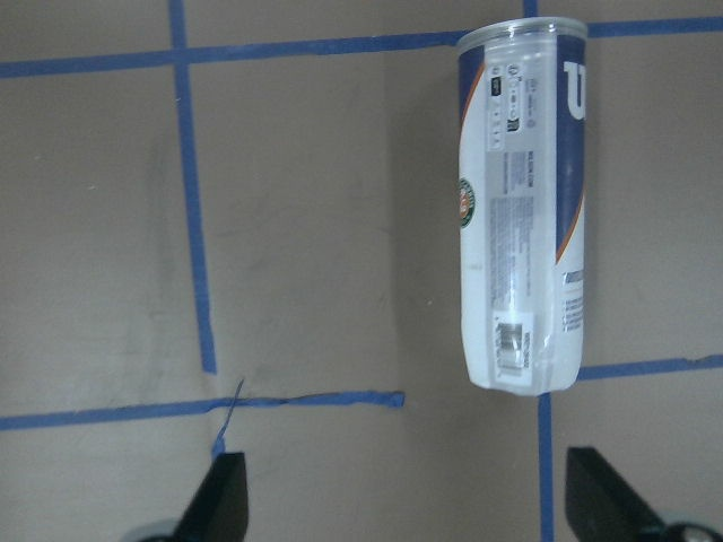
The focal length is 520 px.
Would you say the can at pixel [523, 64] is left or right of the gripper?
Right
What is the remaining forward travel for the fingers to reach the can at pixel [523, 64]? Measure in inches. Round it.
6 in
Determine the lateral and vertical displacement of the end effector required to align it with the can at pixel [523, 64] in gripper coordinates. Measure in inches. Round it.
3 in to the right and 6 in up
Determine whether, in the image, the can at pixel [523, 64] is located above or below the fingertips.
Above
